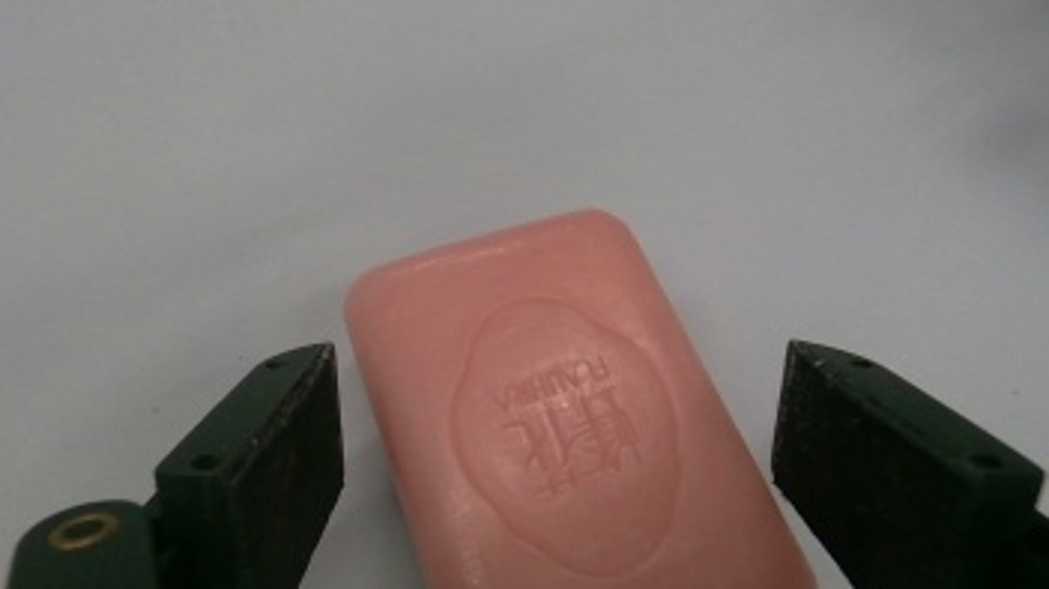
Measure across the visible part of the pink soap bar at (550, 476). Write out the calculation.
True size ≈ 5.2 cm
Endpoints: (407, 520), (730, 421)
Size in pixels = √((730 - 407)² + (520 - 421)²) = 338 px
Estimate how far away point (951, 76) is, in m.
0.167
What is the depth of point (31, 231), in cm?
14.1
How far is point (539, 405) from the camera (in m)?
0.100
